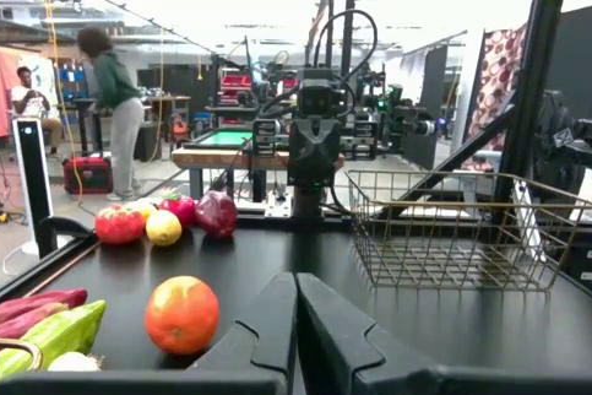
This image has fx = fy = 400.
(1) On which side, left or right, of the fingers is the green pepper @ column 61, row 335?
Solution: I'd say left.
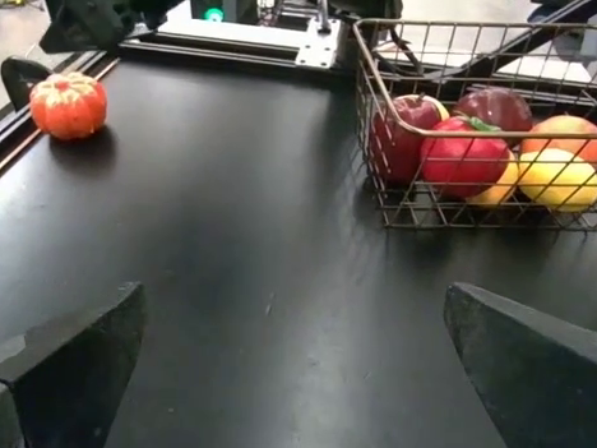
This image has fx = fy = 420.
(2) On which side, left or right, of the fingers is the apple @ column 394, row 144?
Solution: I'd say right.
